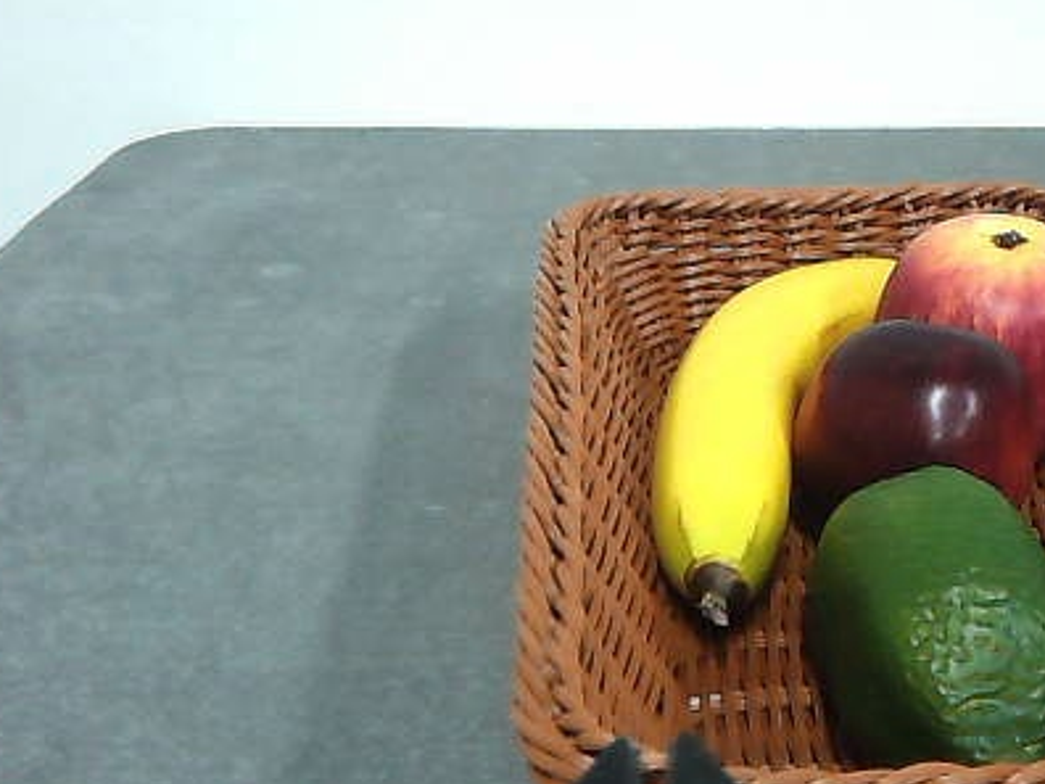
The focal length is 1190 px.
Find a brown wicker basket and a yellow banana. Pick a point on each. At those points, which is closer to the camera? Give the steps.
Brown wicker basket: at (613, 645), depth ~ 25.2 cm
Yellow banana: at (740, 415), depth ~ 32.4 cm
Depths: 25.2 < 32.4
Answer: brown wicker basket
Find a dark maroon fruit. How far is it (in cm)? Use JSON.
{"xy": [914, 402], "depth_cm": 30.1}
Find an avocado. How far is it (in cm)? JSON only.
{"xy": [953, 621], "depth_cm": 23.6}
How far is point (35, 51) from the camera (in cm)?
68.1
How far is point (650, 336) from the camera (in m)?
0.42
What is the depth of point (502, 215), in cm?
59.2
